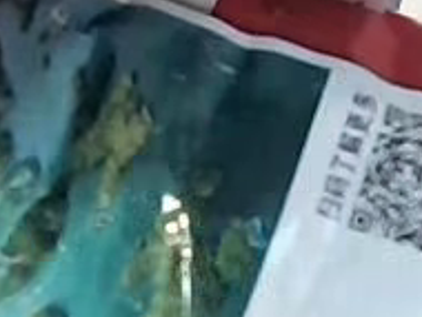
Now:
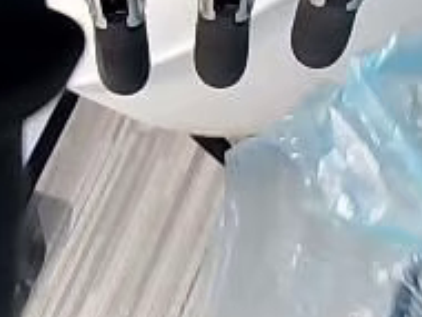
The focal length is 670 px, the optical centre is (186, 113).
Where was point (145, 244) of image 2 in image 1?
hidden
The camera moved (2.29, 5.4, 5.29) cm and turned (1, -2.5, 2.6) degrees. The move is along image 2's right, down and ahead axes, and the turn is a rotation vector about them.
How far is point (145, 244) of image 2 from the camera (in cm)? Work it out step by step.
In image 1: hidden, so can't triangulate
Depth by eye ≈ 92.4 cm
